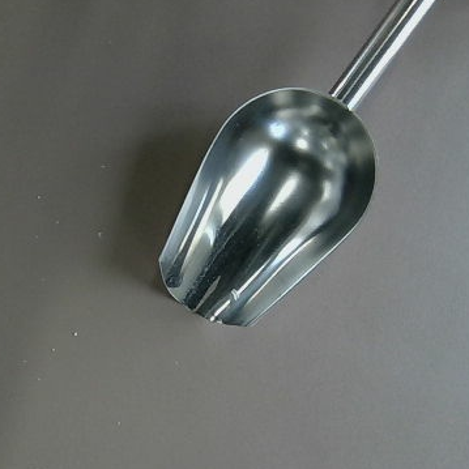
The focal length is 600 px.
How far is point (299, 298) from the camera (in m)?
0.384
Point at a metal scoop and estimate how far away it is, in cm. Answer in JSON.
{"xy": [282, 184], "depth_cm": 36.1}
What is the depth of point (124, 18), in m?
0.376
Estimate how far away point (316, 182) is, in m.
0.357
